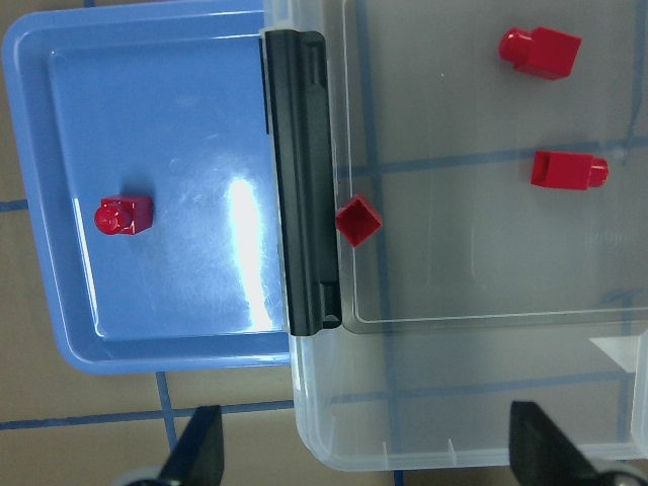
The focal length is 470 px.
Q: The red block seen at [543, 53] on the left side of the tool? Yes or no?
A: no
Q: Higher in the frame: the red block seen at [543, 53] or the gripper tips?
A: the red block seen at [543, 53]
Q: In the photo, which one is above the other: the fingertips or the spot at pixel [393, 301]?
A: the spot at pixel [393, 301]
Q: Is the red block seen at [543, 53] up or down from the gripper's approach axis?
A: up
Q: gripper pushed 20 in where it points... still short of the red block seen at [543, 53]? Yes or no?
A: no
